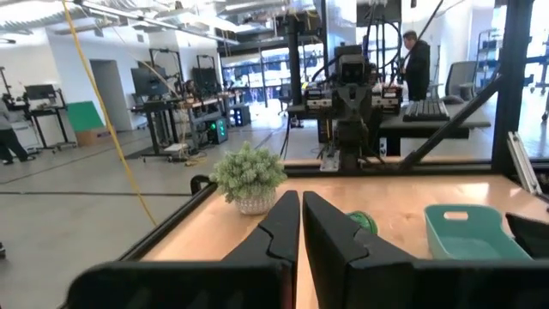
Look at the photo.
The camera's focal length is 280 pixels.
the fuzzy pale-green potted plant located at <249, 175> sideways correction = left: 6.5 centimeters
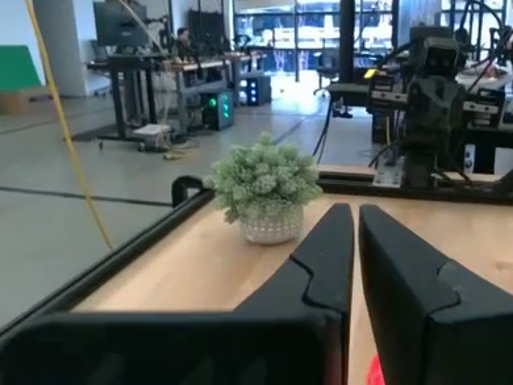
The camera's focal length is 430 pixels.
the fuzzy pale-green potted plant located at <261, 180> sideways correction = left: 8.5 centimeters
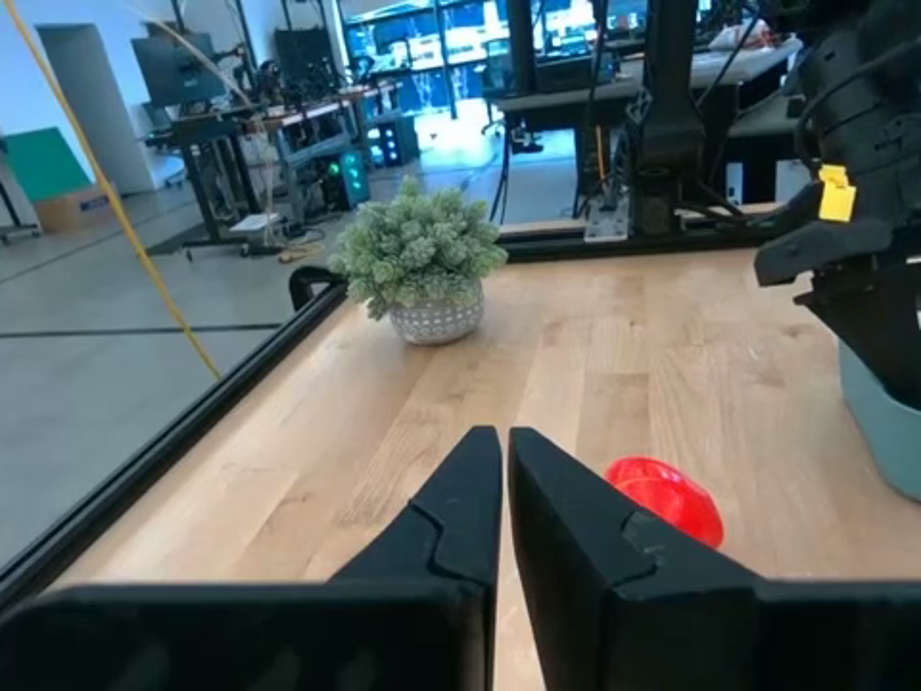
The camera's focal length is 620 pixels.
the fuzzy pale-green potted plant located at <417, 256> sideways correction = left: 3.9 centimeters
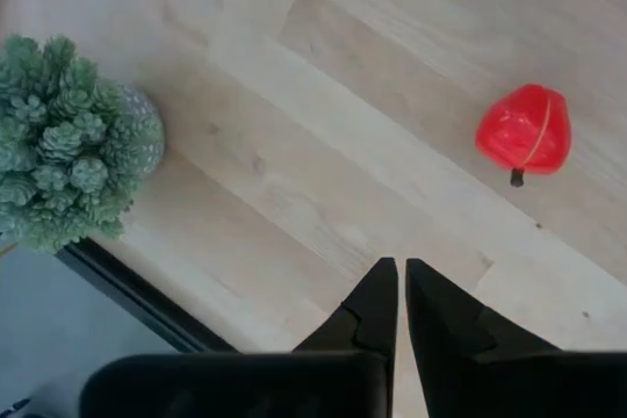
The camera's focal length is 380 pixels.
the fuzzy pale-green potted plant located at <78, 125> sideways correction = left: 20.3 centimeters
